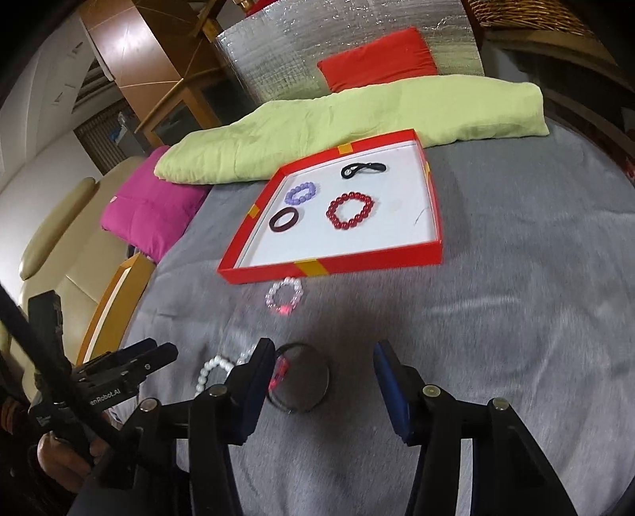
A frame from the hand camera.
Please identify which of point <381, 212> and point <181, 106> is nearest the camera. Tell me briefly.
=> Weighing point <381, 212> against point <181, 106> for camera distance, the nearer is point <381, 212>.
I'd like the distance from the camera to point <382, 461>. Tell me briefly.
=> In this image, the depth of point <382, 461> is roughly 0.128m.
Is point <222, 311> more remote from the camera than point <335, 296>? Answer yes or no.
=> yes
camera distance: point <397, 184> less than point <395, 330>? Answer yes or no.
=> no
How much is the distance from point <397, 184> to point <381, 212>? Tell me briefly.
=> Taking depth into account, point <397, 184> and point <381, 212> are 0.059m apart.
Distance of point <395, 330> relative to point <335, 296>? Tell me briefly.
=> The direct distance between point <335, 296> and point <395, 330> works out to 0.069m.
